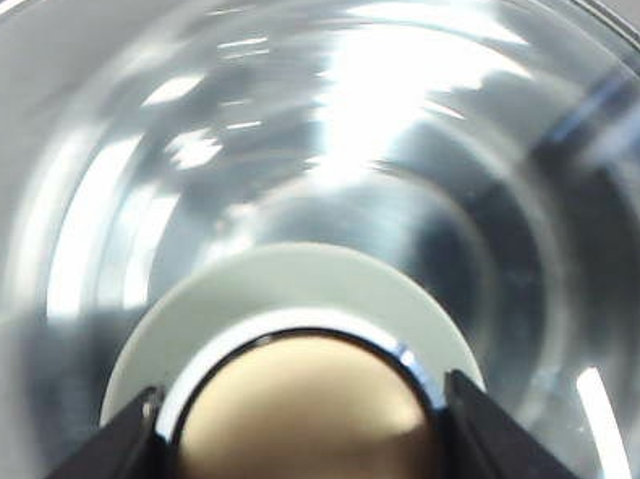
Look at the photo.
Q: How far back from the lens is the spot at pixel (221, 240)?
(a) 29 centimeters (b) 16 centimeters
A: (a)
Q: In this image, is the spot at pixel (190, 471) over 20 centimeters away from the camera?
(a) No (b) Yes
A: (a)
Q: How far away from the viewer does the spot at pixel (391, 361) sit?
(a) 18 centimeters (b) 11 centimeters
A: (b)
